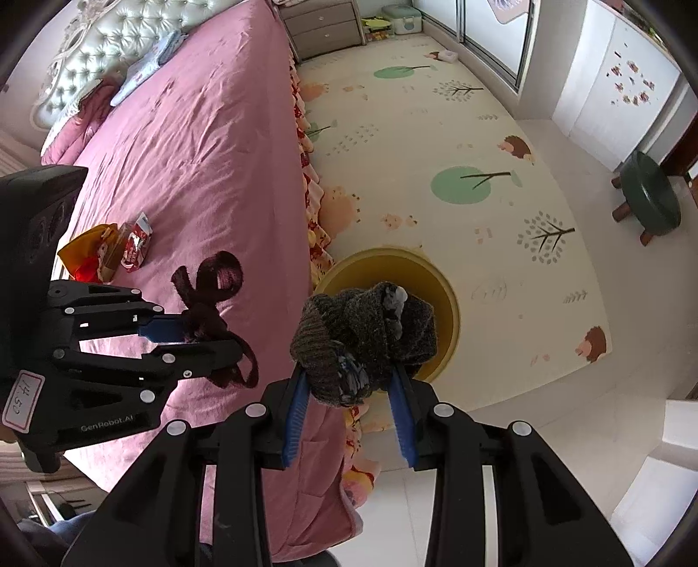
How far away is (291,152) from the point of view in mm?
546

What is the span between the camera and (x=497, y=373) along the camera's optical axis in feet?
2.122

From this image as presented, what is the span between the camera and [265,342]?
0.992 feet

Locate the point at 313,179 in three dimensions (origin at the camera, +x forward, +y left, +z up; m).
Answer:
(0.763, 0.103, 0.348)

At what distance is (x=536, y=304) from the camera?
65.2 cm

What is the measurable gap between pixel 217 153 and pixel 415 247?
59.6 cm

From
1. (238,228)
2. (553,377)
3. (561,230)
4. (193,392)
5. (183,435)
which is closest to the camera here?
(183,435)

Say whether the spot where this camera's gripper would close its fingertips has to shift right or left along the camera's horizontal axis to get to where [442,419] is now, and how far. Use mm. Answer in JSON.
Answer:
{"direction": "right", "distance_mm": 28}

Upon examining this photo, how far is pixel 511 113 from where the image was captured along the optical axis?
0.793 metres

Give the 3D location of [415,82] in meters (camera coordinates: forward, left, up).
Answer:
(0.927, -0.314, 0.976)

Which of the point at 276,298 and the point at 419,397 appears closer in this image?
the point at 419,397

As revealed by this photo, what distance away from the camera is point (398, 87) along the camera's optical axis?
0.935m

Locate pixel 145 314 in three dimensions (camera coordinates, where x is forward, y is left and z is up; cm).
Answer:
(13.2, 12.5, -1.3)

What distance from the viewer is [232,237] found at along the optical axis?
31.1cm

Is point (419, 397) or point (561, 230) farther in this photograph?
point (561, 230)

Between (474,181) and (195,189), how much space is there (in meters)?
0.819

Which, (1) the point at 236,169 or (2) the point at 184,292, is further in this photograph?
(1) the point at 236,169

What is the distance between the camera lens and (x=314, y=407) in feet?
1.189

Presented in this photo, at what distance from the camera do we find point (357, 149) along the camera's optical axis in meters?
0.893

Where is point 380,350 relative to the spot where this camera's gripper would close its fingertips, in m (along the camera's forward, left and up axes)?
(-0.024, -0.012, 0.013)

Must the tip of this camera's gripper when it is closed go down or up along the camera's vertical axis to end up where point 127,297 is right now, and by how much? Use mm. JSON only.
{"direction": "up", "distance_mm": 33}

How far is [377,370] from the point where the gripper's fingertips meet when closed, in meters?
0.025

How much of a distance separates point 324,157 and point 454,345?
814 millimetres

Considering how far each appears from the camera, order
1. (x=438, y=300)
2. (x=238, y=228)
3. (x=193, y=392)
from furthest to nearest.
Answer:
(x=438, y=300), (x=238, y=228), (x=193, y=392)

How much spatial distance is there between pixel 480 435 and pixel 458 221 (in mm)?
802

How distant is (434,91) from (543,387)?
1.225 metres

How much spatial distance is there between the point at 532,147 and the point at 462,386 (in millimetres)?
923
